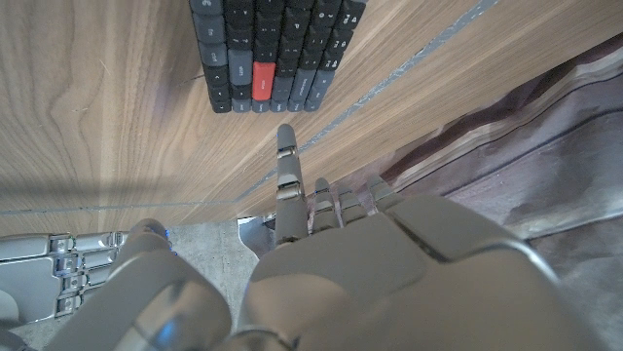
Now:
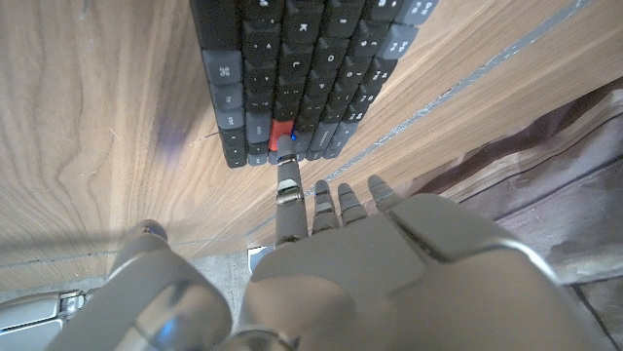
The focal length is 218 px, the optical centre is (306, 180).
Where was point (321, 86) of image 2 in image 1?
[297, 26]
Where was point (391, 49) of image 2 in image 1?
out of view
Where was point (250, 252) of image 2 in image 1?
[240, 221]
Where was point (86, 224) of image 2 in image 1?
[77, 171]
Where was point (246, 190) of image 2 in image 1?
[233, 146]
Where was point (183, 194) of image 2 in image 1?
[172, 144]
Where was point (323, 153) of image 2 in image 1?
[304, 105]
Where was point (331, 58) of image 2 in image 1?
out of view
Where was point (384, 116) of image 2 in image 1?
[361, 73]
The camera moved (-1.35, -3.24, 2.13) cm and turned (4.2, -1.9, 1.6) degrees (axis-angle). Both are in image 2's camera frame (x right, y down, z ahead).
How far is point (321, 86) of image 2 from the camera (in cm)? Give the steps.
In image 1: (297, 26)
Lens distortion: small, but non-square pixels can throw off triangulation
Depth ~ 13.5 cm
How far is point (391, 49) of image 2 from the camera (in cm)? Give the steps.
In image 1: out of view, so can't triangulate
Depth ~ 12.1 cm
